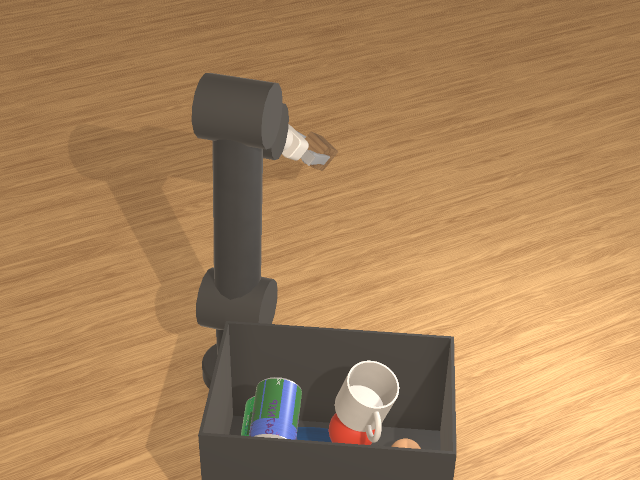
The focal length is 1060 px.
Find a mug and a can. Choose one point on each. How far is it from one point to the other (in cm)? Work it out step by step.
Mug: pixel (371, 392), depth ≈ 174.5 cm
Can: pixel (276, 409), depth ≈ 165.1 cm
Offset in the image plane ≈ 15.2 cm
Depth offset = 174.5 − 165.1 = 9.4 cm
Straight-line distance = √(offset in the image plane² + depth offset²) = √(15.2² + 9.4²) = 17.9 cm
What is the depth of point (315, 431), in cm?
185.7
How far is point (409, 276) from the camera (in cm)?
224.2
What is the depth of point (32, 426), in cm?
187.9
